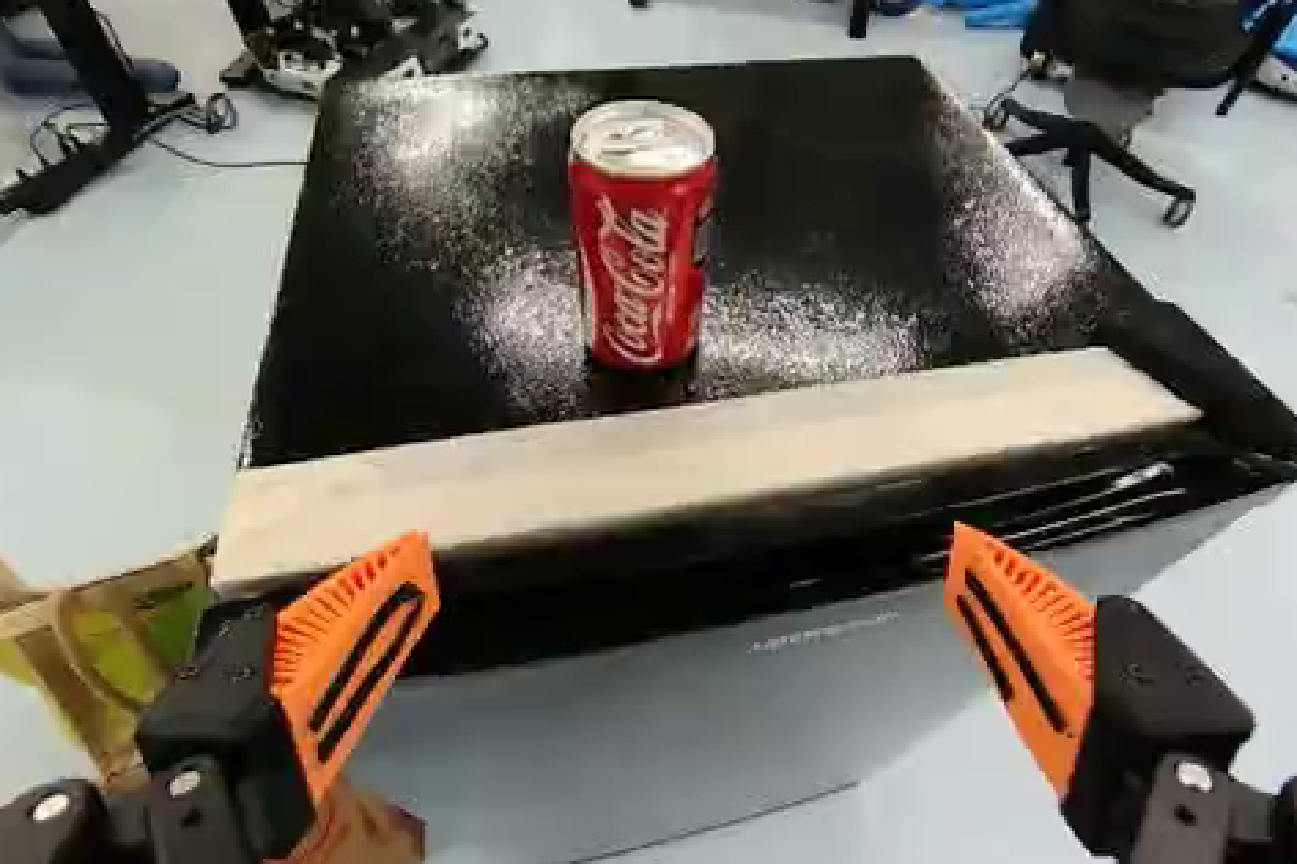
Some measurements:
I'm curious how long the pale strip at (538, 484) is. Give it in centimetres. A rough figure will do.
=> approximately 42 cm
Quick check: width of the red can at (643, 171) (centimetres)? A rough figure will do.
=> approximately 5 cm
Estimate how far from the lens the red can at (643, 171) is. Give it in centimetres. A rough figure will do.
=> approximately 23 cm
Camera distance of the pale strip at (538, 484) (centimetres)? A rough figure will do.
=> approximately 27 cm
